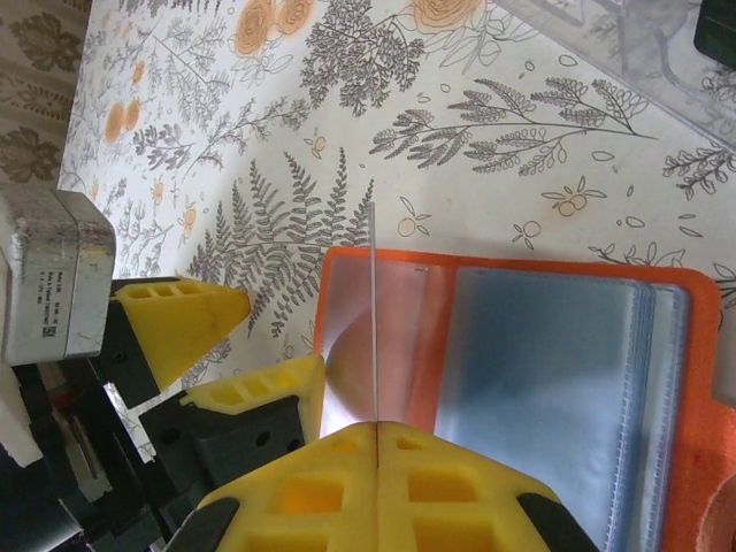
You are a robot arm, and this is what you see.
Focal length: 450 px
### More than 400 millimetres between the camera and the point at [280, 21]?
nope

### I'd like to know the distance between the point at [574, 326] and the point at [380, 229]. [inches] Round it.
4

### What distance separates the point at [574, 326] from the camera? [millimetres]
128

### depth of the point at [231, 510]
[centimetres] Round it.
6

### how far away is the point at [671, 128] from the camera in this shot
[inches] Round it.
5

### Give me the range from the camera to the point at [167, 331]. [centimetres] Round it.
21

